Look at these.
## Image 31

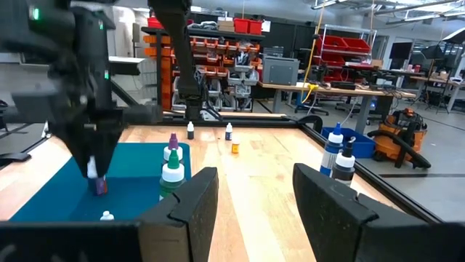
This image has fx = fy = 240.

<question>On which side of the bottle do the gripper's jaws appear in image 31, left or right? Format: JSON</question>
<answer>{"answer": "left"}</answer>
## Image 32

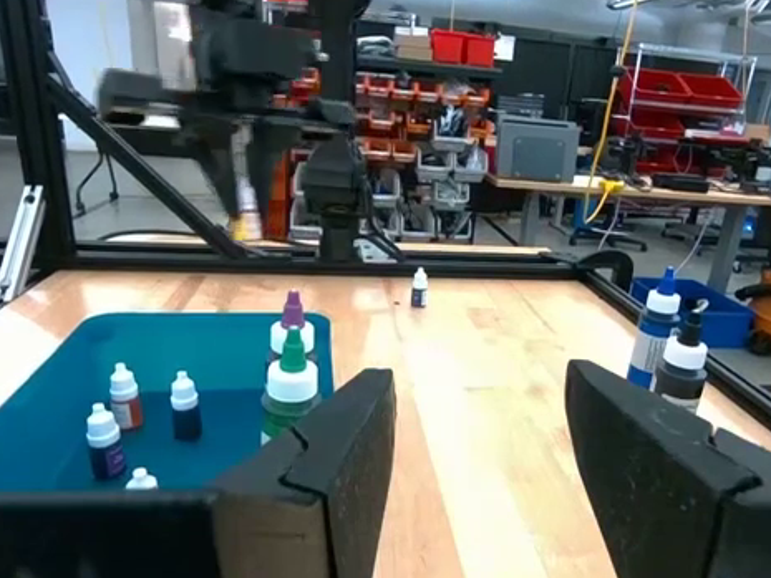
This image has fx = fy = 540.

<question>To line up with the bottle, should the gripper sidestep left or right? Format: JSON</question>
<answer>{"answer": "left"}</answer>
